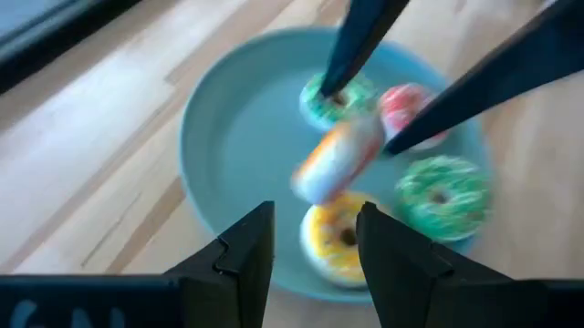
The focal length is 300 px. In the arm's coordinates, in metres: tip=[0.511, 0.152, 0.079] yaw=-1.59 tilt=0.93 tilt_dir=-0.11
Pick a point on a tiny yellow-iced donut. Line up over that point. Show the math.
Tiny yellow-iced donut: at (329, 222)
Spot straight below the gripper: (303, 255)
Offset right in the image ≈ 0.013 m
Offset up in the image ≈ 0.015 m
Image right, in the arm's axes = (cos(yaw), sin(yaw)) = (cos(-1.59), sin(-1.59)) = (-0.019, -1.000)
Image up, in the arm's axes = (-sin(yaw), cos(yaw)) = (1.000, -0.019)
Move = offset right * image right + offset up * image up = 0.013 * (-0.019, -1.000) + 0.015 * (1.000, -0.019) = (0.015, -0.013) m
Goal = tip + move = (0.511, 0.152) + (0.015, -0.013) = (0.526, 0.139) m
Distance to move = sqrt(0.015^2 + (-0.013)^2) = 0.01985 m
Lined up before moving (within 0.02 m)? 0.01985 < 0.02, so yes
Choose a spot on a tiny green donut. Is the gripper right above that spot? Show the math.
Tiny green donut: at (443, 190)
Spot straight below the gripper: (303, 255)
Offset right in the image ≈ 0.079 m
Offset up in the image ≈ 0.036 m
Image right, in the arm's axes = (cos(yaw), sin(yaw)) = (cos(-1.59), sin(-1.59)) = (-0.019, -1.000)
Image up, in the arm's axes = (-sin(yaw), cos(yaw)) = (1.000, -0.019)
Move = offset right * image right + offset up * image up = 0.079 * (-0.019, -1.000) + 0.036 * (1.000, -0.019) = (0.034, -0.080) m
Goal = tip + move = (0.511, 0.152) + (0.034, -0.080) = (0.545, 0.072) m
Distance to move = sqrt(0.034^2 + (-0.080)^2) = 0.087 m
Lined up (within 0.02 m)? 0.087 >= 0.02, so no
